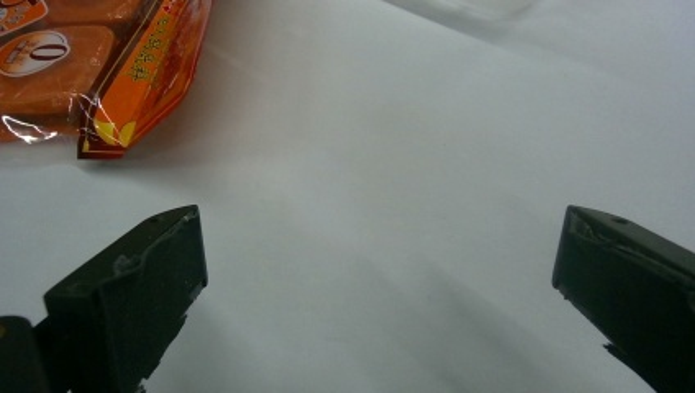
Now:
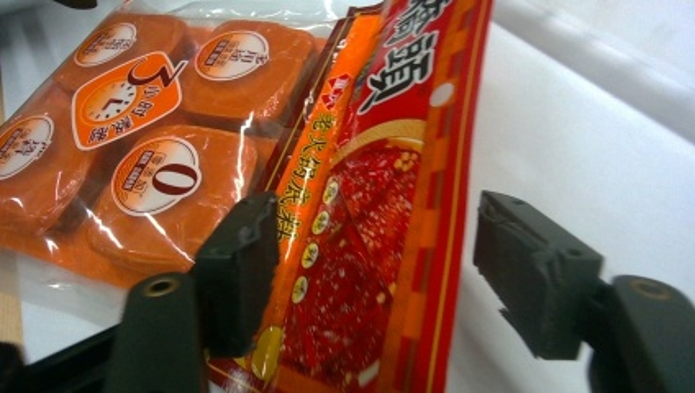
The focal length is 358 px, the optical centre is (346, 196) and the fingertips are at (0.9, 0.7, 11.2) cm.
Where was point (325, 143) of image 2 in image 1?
[165, 32]
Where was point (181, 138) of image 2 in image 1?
[51, 31]
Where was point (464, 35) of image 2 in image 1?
out of view
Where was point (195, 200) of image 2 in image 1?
[66, 61]
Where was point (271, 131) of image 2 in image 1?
[121, 27]
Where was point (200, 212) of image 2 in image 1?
[71, 67]
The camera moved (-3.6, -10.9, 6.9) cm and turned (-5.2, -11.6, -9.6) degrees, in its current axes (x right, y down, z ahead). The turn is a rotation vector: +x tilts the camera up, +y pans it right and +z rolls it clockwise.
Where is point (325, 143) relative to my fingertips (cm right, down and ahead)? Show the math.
In image 1: (165, 32)
Lens distortion: small
Corrected for the turn = (165, 32) rotated by (5.2, 11.6, 9.6) degrees = (273, -18)
Disparity in y = -18 − 143 = -161 px
Pixels from centre = -18 − 196 = -214 px
Depth = (focal length × move down − pixels from centre × move ahead) / disparity = (358 × (-10.9) − (-214) × 6.9) / (-161) = (-3902.2 − (-1476.6)) / (-161) = -2425.6 / (-161) = 15.1 cm
Right of the camera = (x − centre x) × depth / focal length = (325 − 346) × 15.1 / 358 = -0.9 cm
Down from the camera = (y − centre y) × depth / focal length = (143 − 196) × 15.1 / 358 = -2.2 cm
Offset = (right, down, depth) − fingertips = (-0.9, -2.2, 15.1) − (0.9, 0.7, 11.2) = (-1.8, -2.9, 3.9) cm
Between the fingers? no
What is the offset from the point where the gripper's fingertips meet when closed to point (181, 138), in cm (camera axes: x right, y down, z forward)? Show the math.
In image 1: (51, 31)
Lens distortion: small
Corrected for the turn = (51, 31) rotated by (5.2, 11.6, 9.6) degrees = (176, -25)
Disparity in y = -25 − 138 = -163 px
Pixels from centre = -25 − 196 = -221 px
Depth = (focal length × move down − pixels from centre × move ahead) / disparity = (358 × (-10.9) − (-221) × 6.9) / (-163) = (-3902.2 − (-1524.9)) / (-163) = -2377.3 / (-163) = 14.6 cm
Right of the camera = (x − centre x) × depth / focal length = (181 − 346) × 14.6 / 358 = -6.7 cm
Down from the camera = (y − centre y) × depth / focal length = (138 − 196) × 14.6 / 358 = -2.4 cm
Offset = (right, down, depth) − fingertips = (-6.7, -2.4, 14.6) − (0.9, 0.7, 11.2) = (-7.6, -3.1, 3.4) cm
Between the fingers? no
